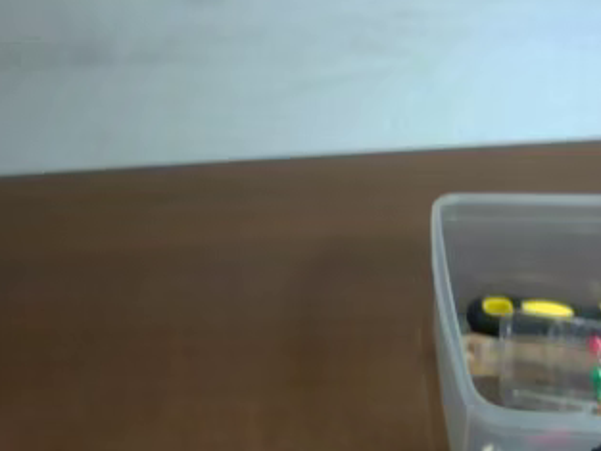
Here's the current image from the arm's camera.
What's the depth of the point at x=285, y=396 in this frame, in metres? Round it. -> Roughly 0.41 m
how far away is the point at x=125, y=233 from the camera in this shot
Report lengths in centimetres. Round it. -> Roughly 57 cm
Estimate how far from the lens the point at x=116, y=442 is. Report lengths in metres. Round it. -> Roughly 0.38 m
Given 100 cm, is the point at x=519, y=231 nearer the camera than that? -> Yes
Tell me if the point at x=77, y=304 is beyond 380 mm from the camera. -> Yes
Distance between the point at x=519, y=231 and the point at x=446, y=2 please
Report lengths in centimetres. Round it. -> Roughly 28 cm
